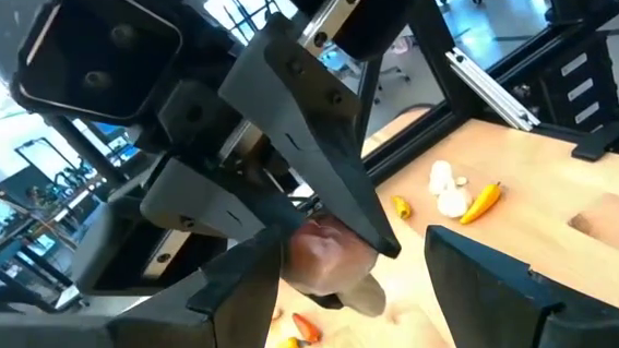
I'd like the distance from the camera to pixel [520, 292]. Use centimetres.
6 cm
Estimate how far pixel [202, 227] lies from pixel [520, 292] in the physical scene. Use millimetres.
110 mm
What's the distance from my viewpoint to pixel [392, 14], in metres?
0.15 m
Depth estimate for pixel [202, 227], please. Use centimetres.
14 cm
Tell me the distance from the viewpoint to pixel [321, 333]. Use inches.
14 in
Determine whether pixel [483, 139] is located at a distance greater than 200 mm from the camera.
yes
